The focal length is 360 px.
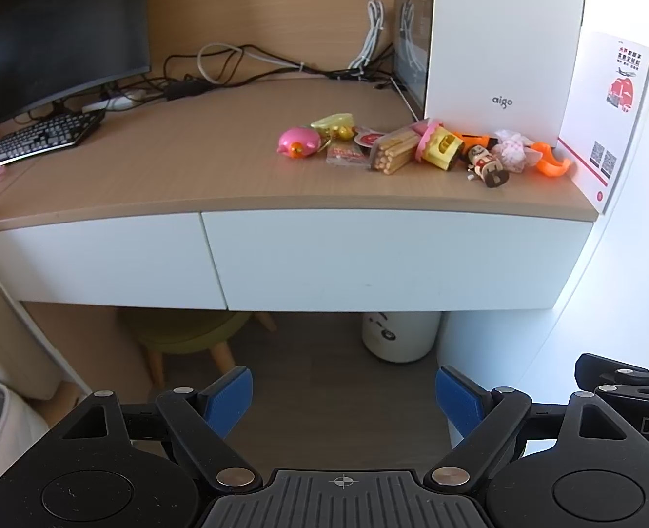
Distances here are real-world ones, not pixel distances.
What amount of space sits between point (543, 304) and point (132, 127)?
0.799m

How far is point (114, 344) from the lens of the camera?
2.834 feet

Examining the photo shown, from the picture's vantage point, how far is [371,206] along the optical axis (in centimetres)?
37.6

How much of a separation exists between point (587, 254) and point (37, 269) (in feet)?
2.666

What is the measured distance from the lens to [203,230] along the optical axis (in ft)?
1.326

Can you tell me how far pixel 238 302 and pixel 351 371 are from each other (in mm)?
727

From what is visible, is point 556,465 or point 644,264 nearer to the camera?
point 556,465

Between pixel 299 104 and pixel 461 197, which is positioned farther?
pixel 299 104

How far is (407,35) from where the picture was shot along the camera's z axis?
53.3 centimetres

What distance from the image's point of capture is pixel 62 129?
0.588 metres

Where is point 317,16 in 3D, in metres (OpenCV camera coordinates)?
(-0.024, -0.577, 0.703)

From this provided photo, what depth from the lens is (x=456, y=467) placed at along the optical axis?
58 mm

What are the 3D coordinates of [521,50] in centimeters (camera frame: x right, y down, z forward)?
(25.4, -28.6, 36.4)

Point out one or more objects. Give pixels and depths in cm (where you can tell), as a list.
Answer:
- yellow toy [442,146]: 39.5 cm
- white bin [400,334]: 103.9 cm
- monitor [49,39]
- white aigo box [502,44]: 36.4 cm
- pink toy [296,142]: 41.5 cm
- green stool [190,336]: 84.7 cm

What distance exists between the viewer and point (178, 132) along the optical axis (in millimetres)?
556

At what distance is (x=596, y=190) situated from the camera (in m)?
0.350

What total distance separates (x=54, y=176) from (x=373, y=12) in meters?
0.717

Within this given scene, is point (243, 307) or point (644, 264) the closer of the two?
point (644, 264)
